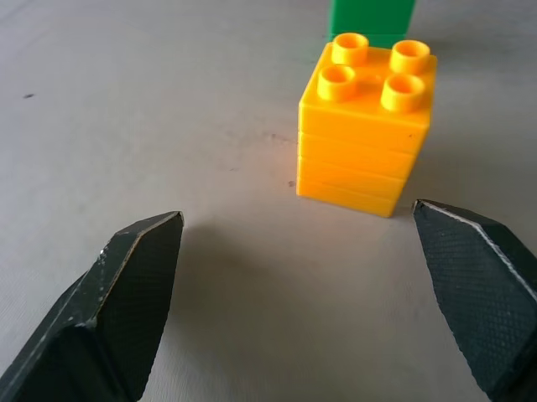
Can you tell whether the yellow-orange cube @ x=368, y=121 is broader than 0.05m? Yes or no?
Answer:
No.
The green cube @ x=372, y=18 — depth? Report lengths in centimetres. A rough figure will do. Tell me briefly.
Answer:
The camera sees the green cube @ x=372, y=18 at a depth of 14cm.
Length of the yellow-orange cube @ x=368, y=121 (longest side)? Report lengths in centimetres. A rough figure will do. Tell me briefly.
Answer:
The estimated length of the yellow-orange cube @ x=368, y=121 is 5cm.
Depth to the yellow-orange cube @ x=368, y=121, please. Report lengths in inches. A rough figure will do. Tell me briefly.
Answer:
The yellow-orange cube @ x=368, y=121 appears at a camera distance of 3in.
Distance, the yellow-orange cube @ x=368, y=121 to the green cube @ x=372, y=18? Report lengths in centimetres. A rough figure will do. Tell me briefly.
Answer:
The yellow-orange cube @ x=368, y=121 and the green cube @ x=372, y=18 are 8cm apart.
